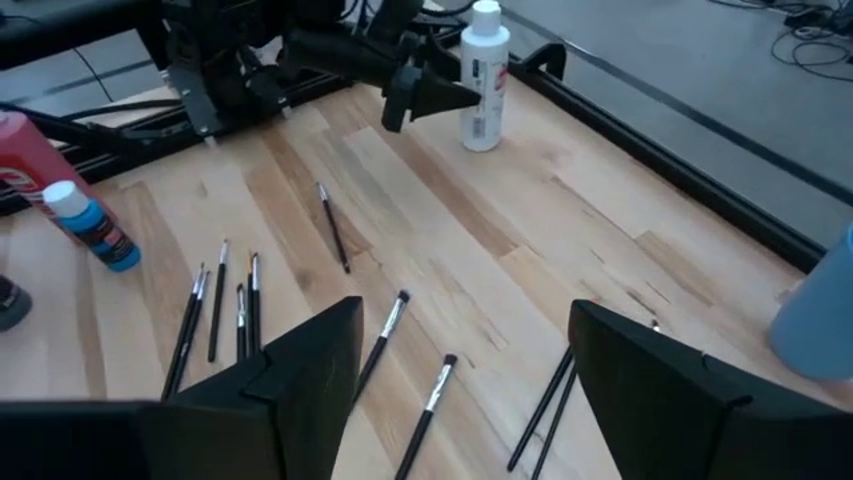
- After turning the picture upside down, would the paint bottle at [81, 215] end up nearer the bottom edge than the white-capped bottle at [487, 34]?
A. yes B. no
- B
- Suppose a pointer is wrongly resting on the paint bottle at [81, 215] instead of the white-capped bottle at [487, 34]. To fix it, should it slide right or left in the picture?
A. left B. right
- B
- If the white-capped bottle at [487, 34] were turned to face toward the paint bottle at [81, 215], which way would it face in the image, left or right?
A. left B. right
- A
- Sweeping upward from the bottom border of the picture, would the paint bottle at [81, 215] be reached before the white-capped bottle at [487, 34]?
A. yes B. no
- A
